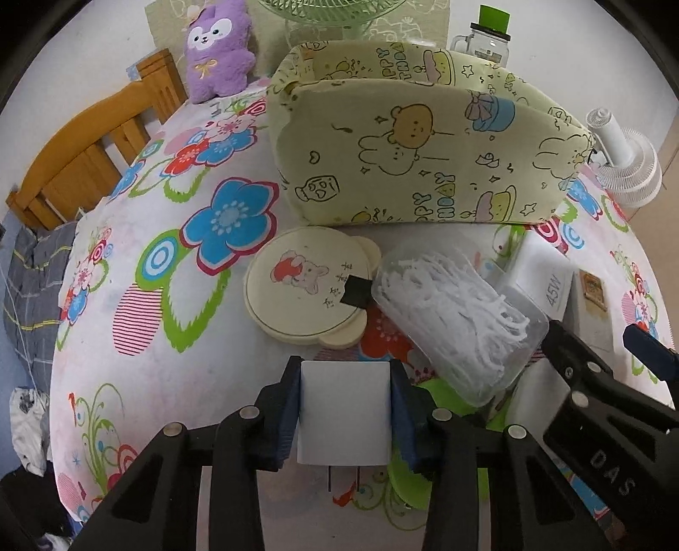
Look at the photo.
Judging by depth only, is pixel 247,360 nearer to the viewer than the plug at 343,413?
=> no
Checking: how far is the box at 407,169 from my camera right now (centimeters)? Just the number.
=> 11.9
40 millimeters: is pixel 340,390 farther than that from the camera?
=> yes
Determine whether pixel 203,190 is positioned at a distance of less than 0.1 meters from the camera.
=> no
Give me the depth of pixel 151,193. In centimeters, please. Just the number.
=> 20.8
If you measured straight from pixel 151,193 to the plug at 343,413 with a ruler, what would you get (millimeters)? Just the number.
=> 281
